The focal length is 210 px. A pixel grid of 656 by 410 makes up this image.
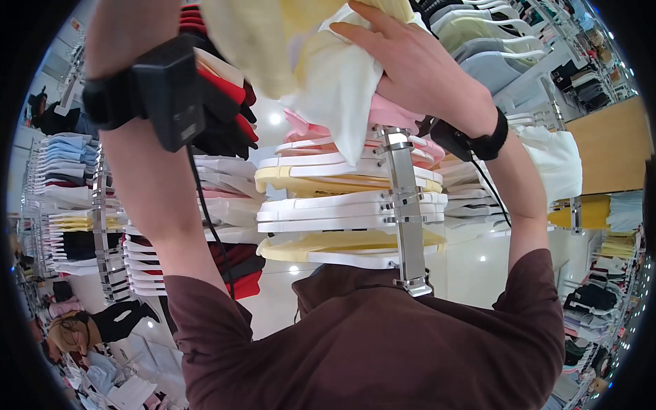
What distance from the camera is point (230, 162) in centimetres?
51.9

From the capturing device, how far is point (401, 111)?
0.699ft

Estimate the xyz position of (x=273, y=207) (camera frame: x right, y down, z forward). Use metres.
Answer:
(-0.111, 0.005, 0.430)

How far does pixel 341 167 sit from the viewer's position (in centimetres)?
35.4

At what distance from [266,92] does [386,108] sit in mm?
131

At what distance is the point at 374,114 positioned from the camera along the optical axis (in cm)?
23.0

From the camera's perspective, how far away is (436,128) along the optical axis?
0.230m

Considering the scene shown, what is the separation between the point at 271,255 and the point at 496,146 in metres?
0.429

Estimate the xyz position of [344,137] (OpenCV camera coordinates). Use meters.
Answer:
(0.020, -0.085, 0.261)

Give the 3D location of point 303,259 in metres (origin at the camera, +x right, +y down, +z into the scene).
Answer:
(-0.046, 0.101, 0.390)

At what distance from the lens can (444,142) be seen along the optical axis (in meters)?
0.238

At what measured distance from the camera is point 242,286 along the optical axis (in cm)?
56.7

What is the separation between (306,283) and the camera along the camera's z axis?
0.594 m

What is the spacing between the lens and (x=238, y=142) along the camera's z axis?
0.776 meters

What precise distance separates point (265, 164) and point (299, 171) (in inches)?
3.92
